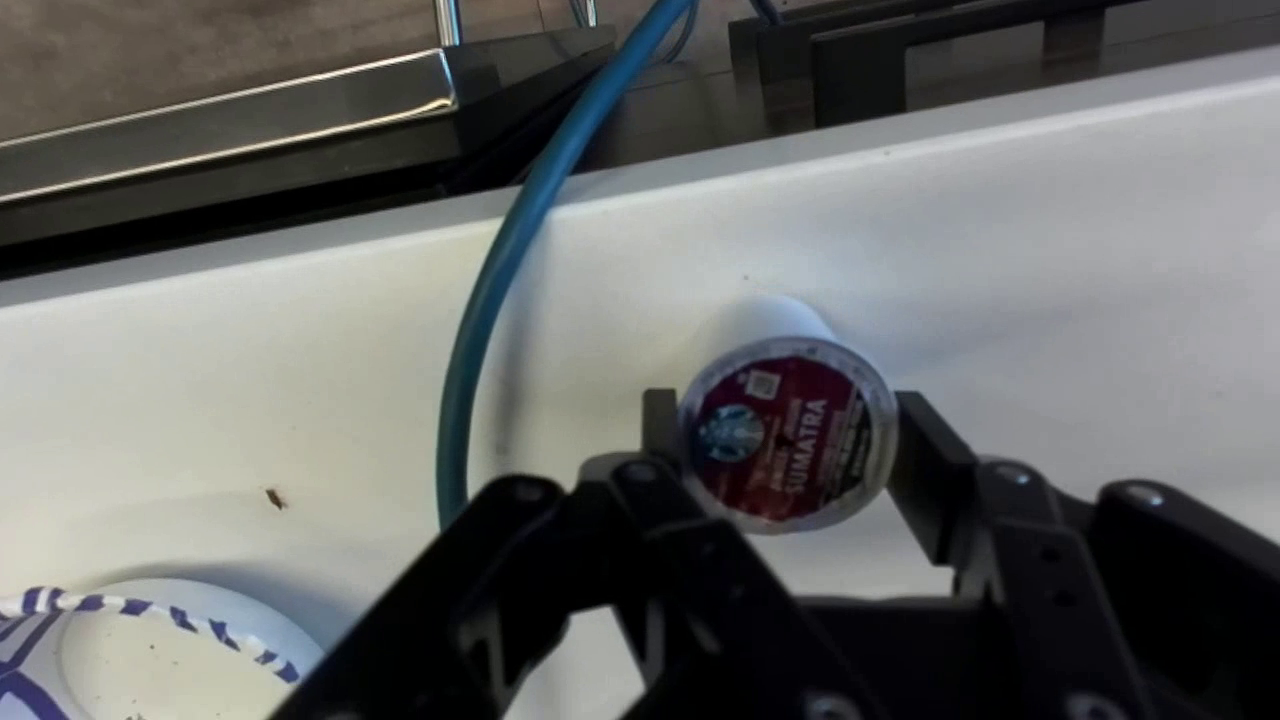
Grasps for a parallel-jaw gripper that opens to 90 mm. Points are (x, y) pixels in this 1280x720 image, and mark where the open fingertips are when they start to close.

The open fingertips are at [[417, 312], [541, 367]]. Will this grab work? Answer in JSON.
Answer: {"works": true}

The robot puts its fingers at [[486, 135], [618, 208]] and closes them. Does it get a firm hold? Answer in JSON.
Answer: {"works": false, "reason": "misses"}

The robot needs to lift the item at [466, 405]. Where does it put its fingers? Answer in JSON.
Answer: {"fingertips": [[424, 321], [532, 354]]}

